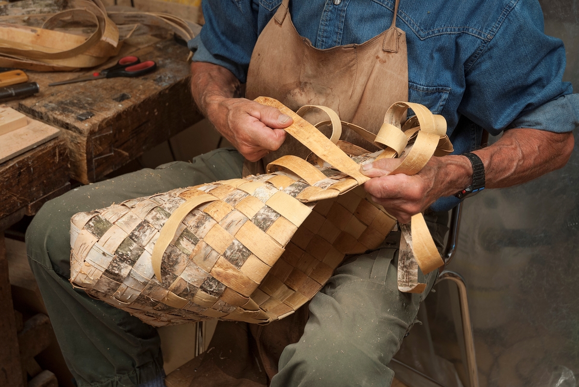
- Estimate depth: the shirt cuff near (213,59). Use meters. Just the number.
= 1.142
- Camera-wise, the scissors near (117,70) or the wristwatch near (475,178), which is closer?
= wristwatch
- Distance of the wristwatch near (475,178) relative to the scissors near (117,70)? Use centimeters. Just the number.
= 63.9
